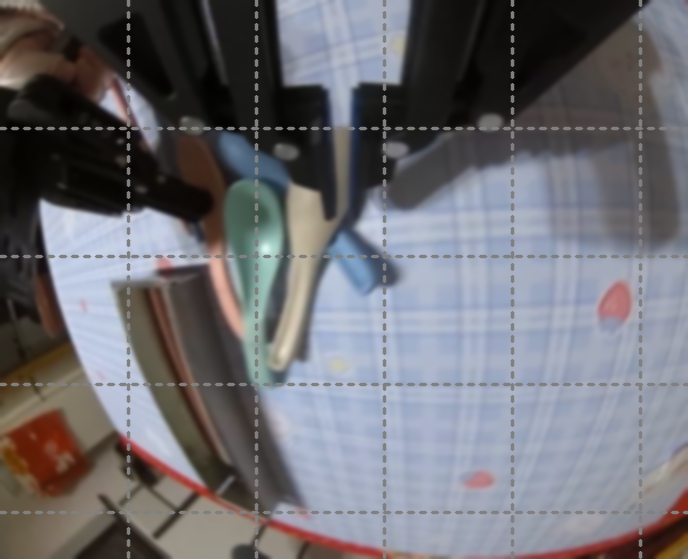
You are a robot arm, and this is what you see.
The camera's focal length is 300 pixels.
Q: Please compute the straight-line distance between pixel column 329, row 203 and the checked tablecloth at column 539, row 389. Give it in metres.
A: Approximately 0.159 meters.
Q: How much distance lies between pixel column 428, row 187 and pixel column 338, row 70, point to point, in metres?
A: Approximately 0.081 meters.
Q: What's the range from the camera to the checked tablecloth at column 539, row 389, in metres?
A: Approximately 0.144 meters.
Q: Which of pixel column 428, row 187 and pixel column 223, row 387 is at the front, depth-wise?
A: Pixel column 428, row 187.
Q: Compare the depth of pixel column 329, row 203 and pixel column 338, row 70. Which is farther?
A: Pixel column 338, row 70.
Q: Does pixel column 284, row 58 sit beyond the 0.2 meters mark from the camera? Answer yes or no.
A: No.
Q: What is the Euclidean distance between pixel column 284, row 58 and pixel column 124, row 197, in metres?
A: Approximately 0.136 meters.
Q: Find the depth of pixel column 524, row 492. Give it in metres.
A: Approximately 0.167 meters.
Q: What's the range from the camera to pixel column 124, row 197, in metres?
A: Approximately 0.157 meters.
